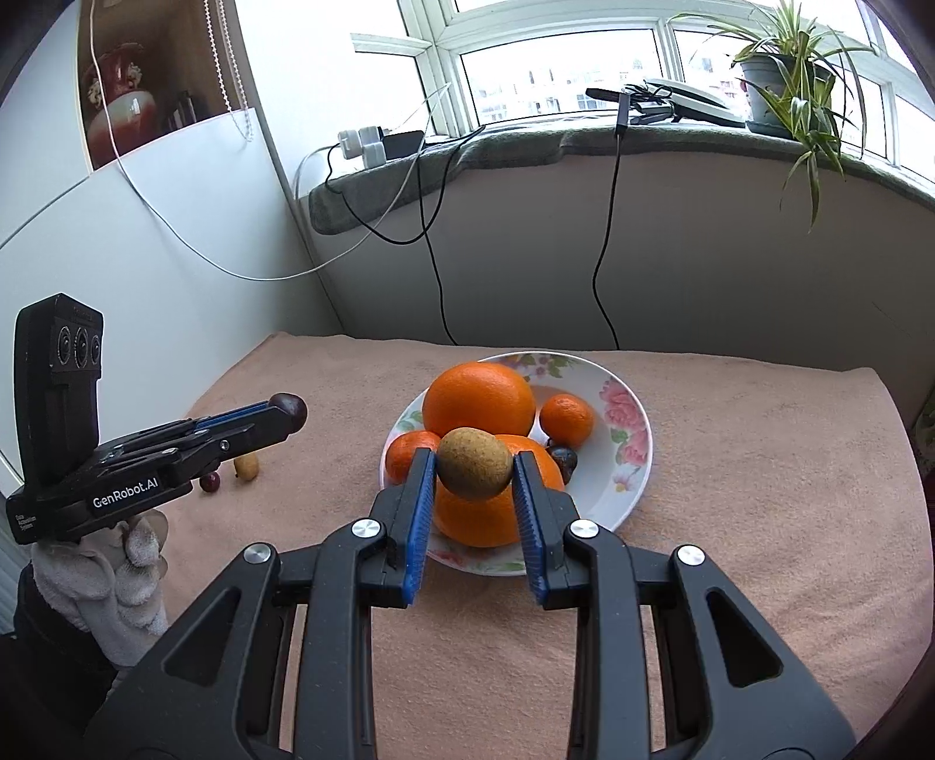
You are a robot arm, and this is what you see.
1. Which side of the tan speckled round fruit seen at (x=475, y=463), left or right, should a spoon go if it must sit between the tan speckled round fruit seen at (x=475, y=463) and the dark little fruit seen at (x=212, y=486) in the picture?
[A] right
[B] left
B
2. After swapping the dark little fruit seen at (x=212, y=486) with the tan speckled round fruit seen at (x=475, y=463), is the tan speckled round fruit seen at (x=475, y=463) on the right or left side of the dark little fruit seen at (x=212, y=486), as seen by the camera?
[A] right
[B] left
B
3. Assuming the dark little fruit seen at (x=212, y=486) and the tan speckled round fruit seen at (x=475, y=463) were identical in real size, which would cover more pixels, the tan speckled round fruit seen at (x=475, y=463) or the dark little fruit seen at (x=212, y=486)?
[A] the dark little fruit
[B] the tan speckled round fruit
B
